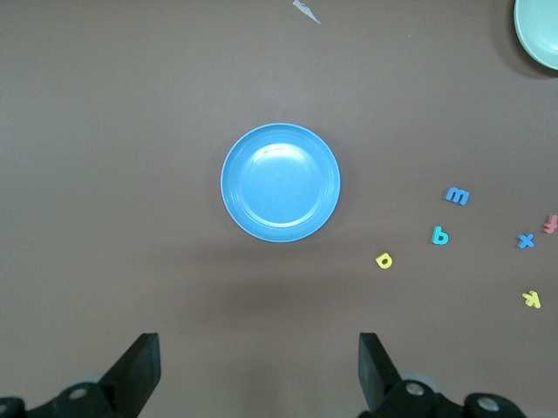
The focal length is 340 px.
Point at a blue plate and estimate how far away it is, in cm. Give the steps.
Pixel: (280, 176)
Opposite edges: (221, 182), (339, 182)
Size in the image = 339 - 221 = 118 px
Actual size ≈ 19.5 cm
Distance from the camera = focal length * actual size / size in the image = 340 * 19.5 / 118 = 56.2 cm
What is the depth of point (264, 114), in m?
0.57
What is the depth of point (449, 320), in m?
0.62
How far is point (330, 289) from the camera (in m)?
0.61
